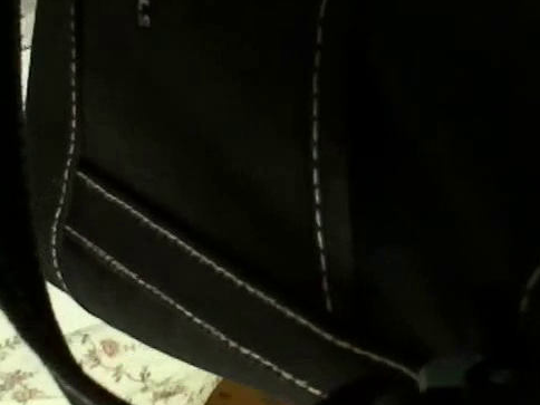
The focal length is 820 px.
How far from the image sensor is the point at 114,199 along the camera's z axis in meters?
0.204

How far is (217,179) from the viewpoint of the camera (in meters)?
0.186

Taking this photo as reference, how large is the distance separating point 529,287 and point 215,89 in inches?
3.12

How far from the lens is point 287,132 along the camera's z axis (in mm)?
171

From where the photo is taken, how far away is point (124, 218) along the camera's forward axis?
0.666 feet

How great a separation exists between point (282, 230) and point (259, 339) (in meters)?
0.028

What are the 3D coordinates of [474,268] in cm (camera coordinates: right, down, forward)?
(3.9, 1.3, 15.3)

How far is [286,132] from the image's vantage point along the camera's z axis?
0.562ft

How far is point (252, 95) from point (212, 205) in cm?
2.9

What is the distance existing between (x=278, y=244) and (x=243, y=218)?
0.035 feet

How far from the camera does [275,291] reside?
18.2cm

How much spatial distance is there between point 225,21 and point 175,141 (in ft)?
0.102

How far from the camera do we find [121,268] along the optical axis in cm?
20.9

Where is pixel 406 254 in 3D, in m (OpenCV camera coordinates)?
(0.027, 0.011, 0.162)

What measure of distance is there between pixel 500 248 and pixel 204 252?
7.1cm

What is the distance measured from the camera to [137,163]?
0.198 m

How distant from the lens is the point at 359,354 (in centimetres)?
17.1

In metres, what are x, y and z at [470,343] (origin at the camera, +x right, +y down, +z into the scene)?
(0.037, 0.026, 0.149)
